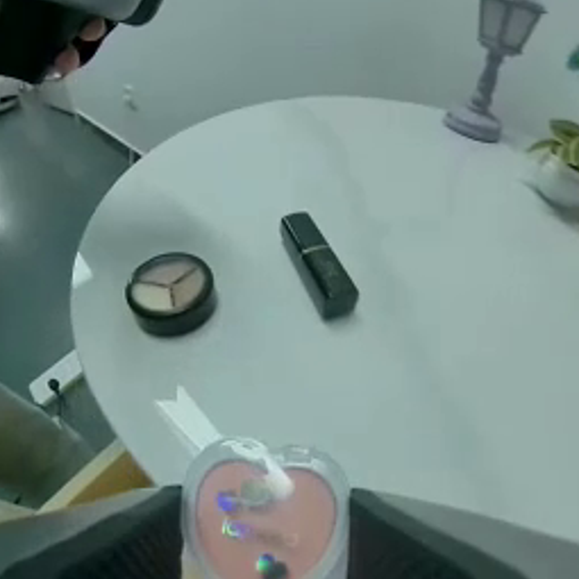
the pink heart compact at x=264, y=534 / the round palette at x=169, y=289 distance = 5 inches.
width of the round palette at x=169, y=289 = 2 inches.
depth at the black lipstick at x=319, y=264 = 8 inches.
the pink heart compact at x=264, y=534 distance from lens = 4 inches.
